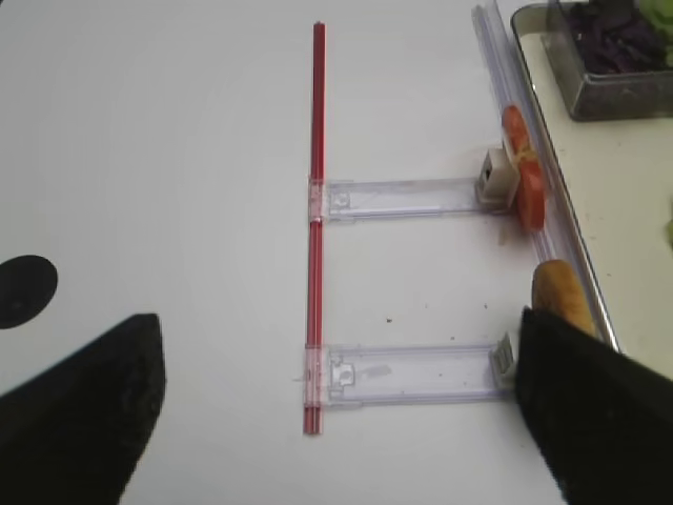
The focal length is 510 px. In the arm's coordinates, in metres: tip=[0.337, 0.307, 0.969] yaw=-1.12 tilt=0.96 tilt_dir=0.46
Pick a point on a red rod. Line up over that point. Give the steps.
Red rod: at (315, 253)
Going straight down, the gripper lands at: (347, 481)
Gap right in the image ≈ -0.019 m
Gap up in the image ≈ 0.153 m
Image right, in the arm's axes = (cos(yaw), sin(yaw)) = (cos(-1.12), sin(-1.12)) = (0.436, -0.900)
Image up, in the arm's axes = (-sin(yaw), cos(yaw)) = (0.900, 0.436)
Move = gap right × image right + gap up × image up = -0.019 × (0.436, -0.900) + 0.153 × (0.900, 0.436) = (0.129, 0.084) m
New position = tip + move = (0.337, 0.307) + (0.129, 0.084) = (0.466, 0.391) m
Distance to move = √(0.129² + 0.084²) = 0.154 m
Lined up to begin with (within 0.02 m)? 0.154 ≥ 0.02, so no
